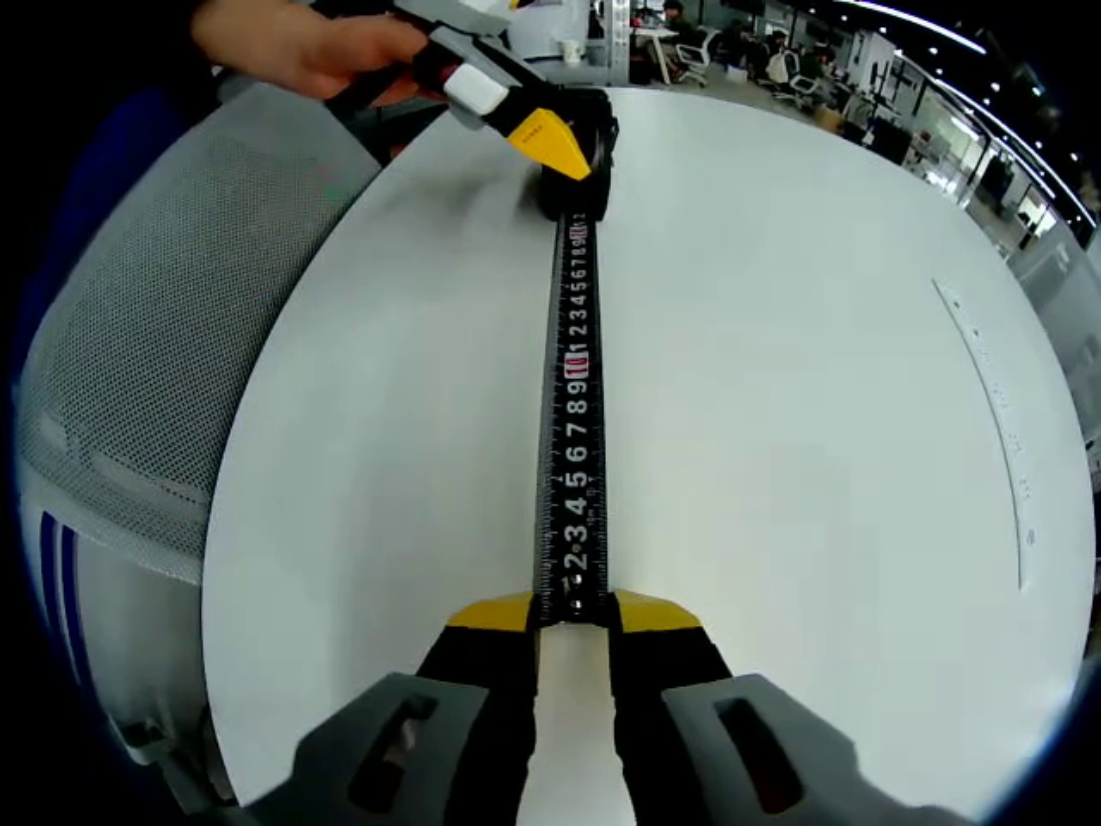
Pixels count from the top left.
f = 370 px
Measured across, the black white-numbered blade comes to 2.3 cm.
In camera coordinates, the black white-numbered blade has a depth of 12.1 cm.
